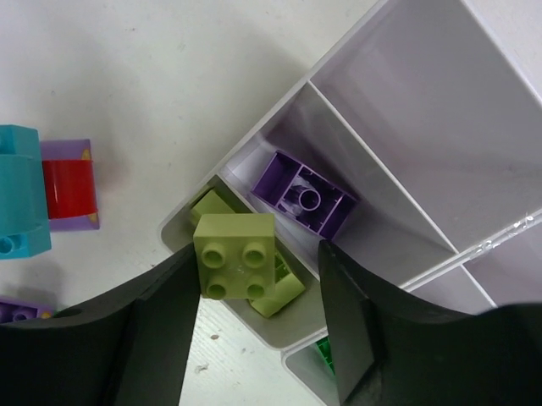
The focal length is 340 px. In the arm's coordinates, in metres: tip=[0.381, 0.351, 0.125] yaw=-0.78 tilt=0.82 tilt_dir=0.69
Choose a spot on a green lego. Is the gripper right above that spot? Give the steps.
Green lego: at (234, 244)
Spot straight below the gripper: (260, 248)
Gap right in the picture ≈ -0.011 m
Gap up in the picture ≈ 0.006 m
Picture right, in the arm's axes = (cos(yaw), sin(yaw)) = (cos(-0.78), sin(-0.78)) = (0.711, -0.703)
Picture up, in the arm's axes = (-sin(yaw), cos(yaw)) = (0.703, 0.711)
Move = gap right × picture right + gap up × picture up = -0.011 × (0.711, -0.703) + 0.006 × (0.703, 0.711) = (-0.004, 0.012) m
Goal = tip + move = (0.381, 0.351) + (-0.004, 0.012) = (0.377, 0.363) m
Length of the move = √((-0.004)² + 0.012²) = 0.013 m
Lined up (within 0.02 m)? 0.013 < 0.02, so yes
